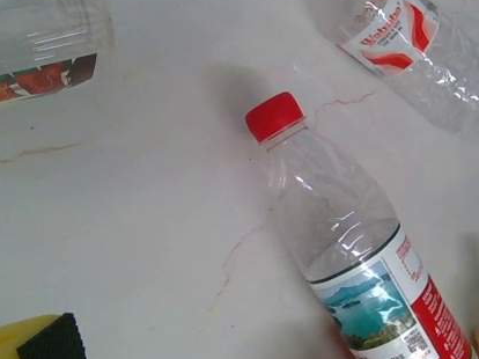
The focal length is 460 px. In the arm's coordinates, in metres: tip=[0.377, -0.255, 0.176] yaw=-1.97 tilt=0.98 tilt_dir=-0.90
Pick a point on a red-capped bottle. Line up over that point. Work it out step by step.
Red-capped bottle: at (352, 261)
Spot straight below the gripper: (109, 342)
Offset right in the image ~ 0.107 m
Offset up in the image ~ 0.040 m
Image right, in the arm's axes = (cos(yaw), sin(yaw)) = (cos(-1.97), sin(-1.97)) = (-0.389, -0.921)
Image up, in the arm's axes = (-sin(yaw), cos(yaw)) = (0.921, -0.389)
Move = offset right * image right + offset up * image up = 0.107 * (-0.389, -0.921) + 0.040 * (0.921, -0.389) = (-0.005, -0.114) m
Goal = tip + move = (0.377, -0.255) + (-0.005, -0.114) = (0.372, -0.369) m
Distance to move = sqrt((-0.005)**2 + (-0.114)**2) = 0.114 m
Lined up before moving (within 0.02 m)? 0.114 >= 0.02, so no
